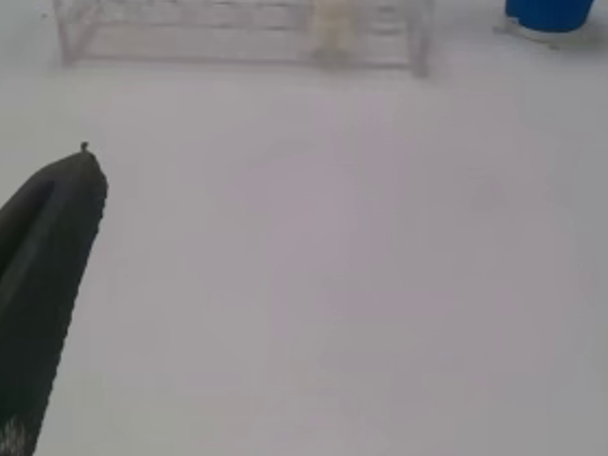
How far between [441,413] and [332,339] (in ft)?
0.175

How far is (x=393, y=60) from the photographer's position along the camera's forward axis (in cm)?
46.8

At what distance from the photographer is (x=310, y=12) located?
1.475ft

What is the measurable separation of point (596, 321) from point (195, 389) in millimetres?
171

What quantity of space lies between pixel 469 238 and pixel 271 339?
112 mm

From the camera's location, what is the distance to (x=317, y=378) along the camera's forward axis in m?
0.277

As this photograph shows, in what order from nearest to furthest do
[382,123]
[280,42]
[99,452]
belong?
[99,452] → [382,123] → [280,42]

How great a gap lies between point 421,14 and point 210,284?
0.241 meters

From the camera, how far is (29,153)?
1.265 ft

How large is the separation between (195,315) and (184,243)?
45 mm

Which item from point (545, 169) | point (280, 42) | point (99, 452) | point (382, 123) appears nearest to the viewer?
point (99, 452)

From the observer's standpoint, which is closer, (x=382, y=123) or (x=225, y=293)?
(x=225, y=293)

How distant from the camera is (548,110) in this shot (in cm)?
42.9

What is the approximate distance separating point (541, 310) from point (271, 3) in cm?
25.8

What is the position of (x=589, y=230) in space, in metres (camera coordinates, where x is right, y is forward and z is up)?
(0.141, 0.348, -0.001)

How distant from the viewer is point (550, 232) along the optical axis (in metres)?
0.346

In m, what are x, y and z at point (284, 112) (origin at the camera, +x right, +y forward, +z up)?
(-0.012, 0.421, 0.069)

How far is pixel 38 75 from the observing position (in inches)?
17.64

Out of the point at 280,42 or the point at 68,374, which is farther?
the point at 280,42

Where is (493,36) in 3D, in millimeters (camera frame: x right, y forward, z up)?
(135, 500, 137)

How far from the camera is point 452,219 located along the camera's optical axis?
0.351 m

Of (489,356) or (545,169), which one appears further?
(545,169)

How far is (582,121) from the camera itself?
0.421 meters
